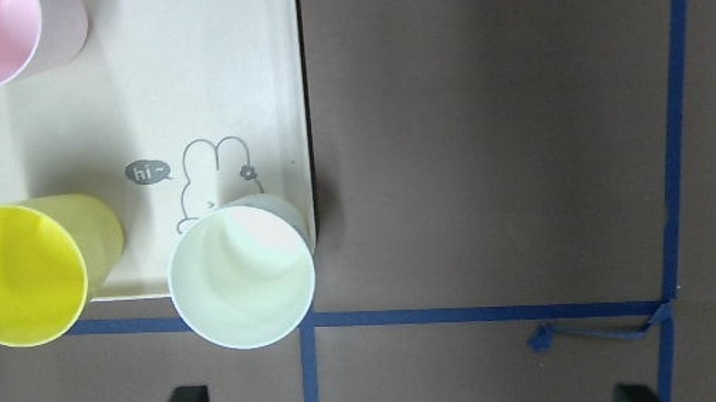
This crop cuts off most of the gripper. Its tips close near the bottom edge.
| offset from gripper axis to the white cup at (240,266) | Left by 0.096 m and down by 0.041 m. |
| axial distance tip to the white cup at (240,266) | 0.265 m. |
